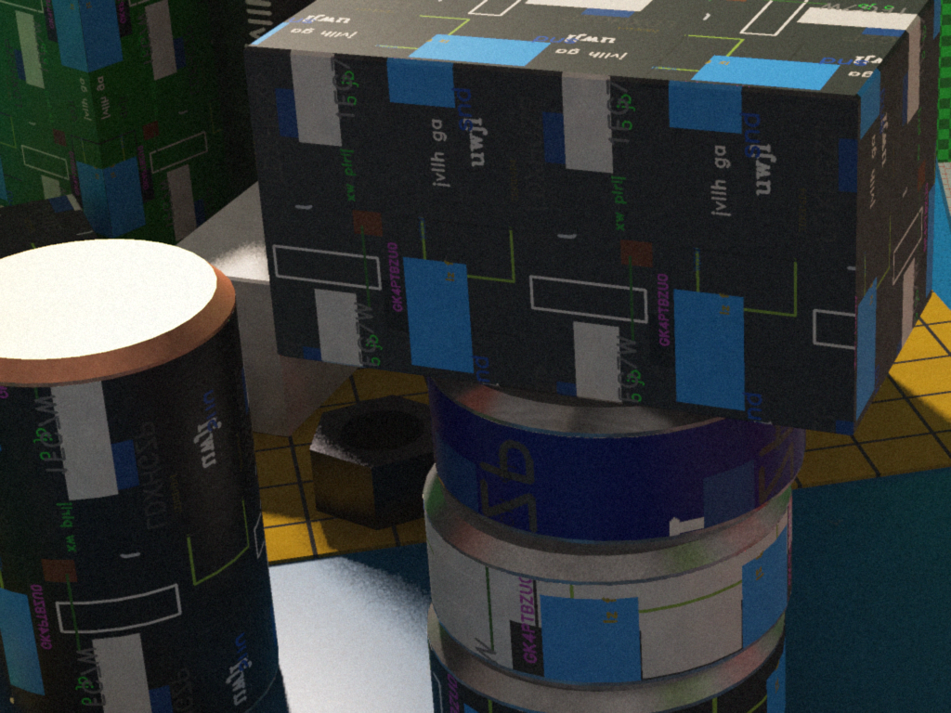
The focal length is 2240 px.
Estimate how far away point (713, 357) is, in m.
0.455
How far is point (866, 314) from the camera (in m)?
0.447
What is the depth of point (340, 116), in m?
0.466
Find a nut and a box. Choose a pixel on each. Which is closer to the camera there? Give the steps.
Nut: pixel (373, 461), depth ≈ 62.7 cm
Box: pixel (605, 195), depth ≈ 44.9 cm
Depths: 44.9 < 62.7
Closer: box
